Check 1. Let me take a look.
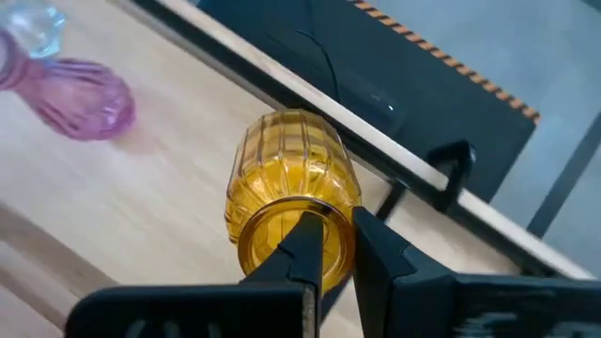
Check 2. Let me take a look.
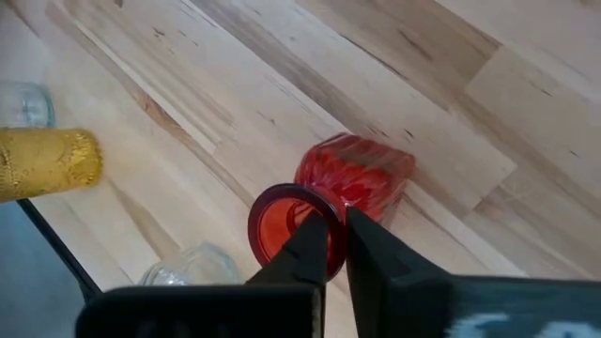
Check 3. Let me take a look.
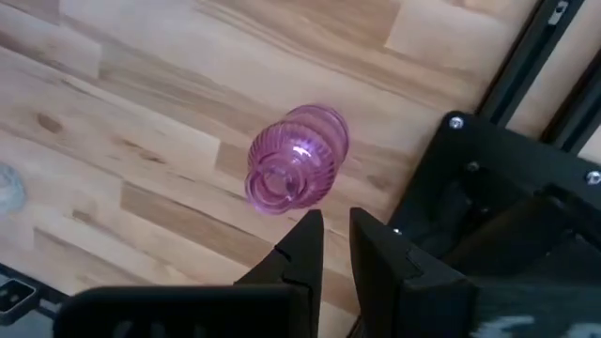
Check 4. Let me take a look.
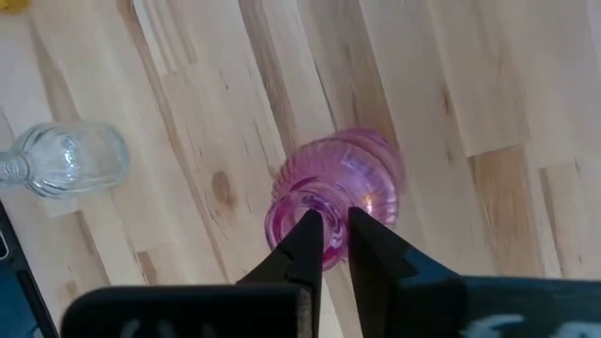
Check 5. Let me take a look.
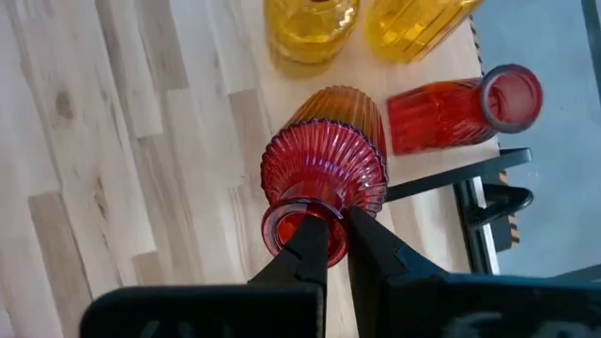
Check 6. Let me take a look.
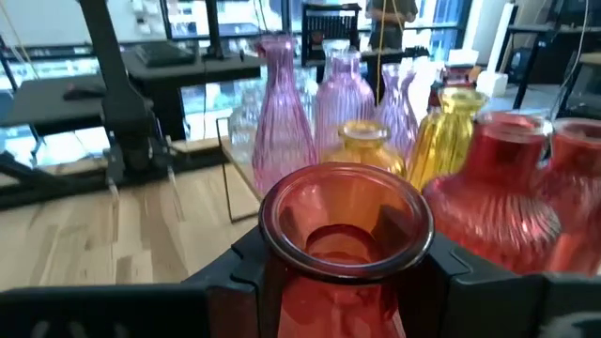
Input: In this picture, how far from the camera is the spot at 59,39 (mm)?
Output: 2562 millimeters.
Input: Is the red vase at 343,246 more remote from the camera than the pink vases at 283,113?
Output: No.
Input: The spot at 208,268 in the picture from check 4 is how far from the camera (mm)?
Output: 284 millimeters.
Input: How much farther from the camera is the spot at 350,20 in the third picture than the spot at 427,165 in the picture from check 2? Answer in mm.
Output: 59 millimeters.
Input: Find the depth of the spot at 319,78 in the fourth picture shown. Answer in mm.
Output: 235 millimeters.
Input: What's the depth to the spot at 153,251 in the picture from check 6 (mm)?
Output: 445 millimeters.
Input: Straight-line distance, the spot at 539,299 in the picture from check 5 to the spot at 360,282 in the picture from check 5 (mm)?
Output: 46 millimeters.
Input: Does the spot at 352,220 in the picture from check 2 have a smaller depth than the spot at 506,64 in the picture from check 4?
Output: Yes.
